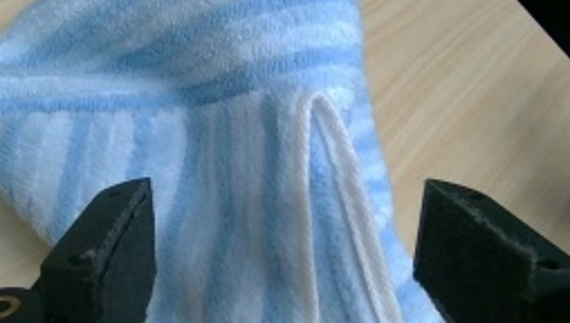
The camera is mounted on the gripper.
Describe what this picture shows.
A close view of a rumpled, partly folded blue and white striped towel on a light wood-look surface, with two dark gripper fingers at the lower edges.
Distance from the spot at (281, 128) to the striped towel at pixel (241, 140) (centimeters)? Use a full sentence.
Between the striped towel at pixel (241, 140) and the spot at (281, 128), the distance is 1.5 cm.
Could you estimate how far the spot at (142, 111) is from the camera (centimeters)? Use a full sentence.
In camera coordinates, the spot at (142, 111) has a depth of 15.4 cm.
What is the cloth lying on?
A light wood-look surface
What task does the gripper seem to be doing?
It seems to be handling or folding a towel.
Which one is closer to the lens, the spot at (382, 317) or the spot at (41, 52), in this image? Use a full sentence.
Comparing the spot at (382, 317) with the spot at (41, 52), the nearer to the camera is the spot at (382, 317).
Checking: how far is the striped towel at pixel (241, 140) from my camera right now (centimeters)? Use a full sentence.
The striped towel at pixel (241, 140) appears at a camera distance of 13.9 cm.
